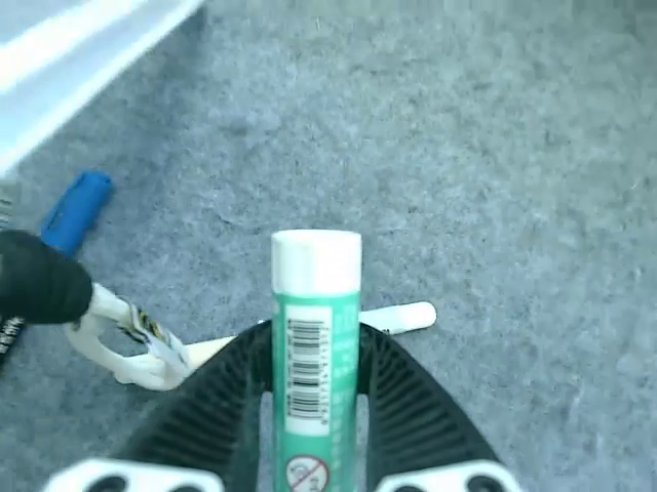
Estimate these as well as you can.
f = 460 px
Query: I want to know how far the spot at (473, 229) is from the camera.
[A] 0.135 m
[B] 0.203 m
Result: [B] 0.203 m
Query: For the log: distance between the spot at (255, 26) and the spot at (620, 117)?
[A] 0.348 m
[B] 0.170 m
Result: [B] 0.170 m
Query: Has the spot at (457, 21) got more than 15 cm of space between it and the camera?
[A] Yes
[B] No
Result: [A] Yes
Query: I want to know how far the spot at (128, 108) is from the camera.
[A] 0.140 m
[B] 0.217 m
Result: [B] 0.217 m
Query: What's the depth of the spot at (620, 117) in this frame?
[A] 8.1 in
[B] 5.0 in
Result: [A] 8.1 in
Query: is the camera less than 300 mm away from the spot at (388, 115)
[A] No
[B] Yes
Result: [B] Yes
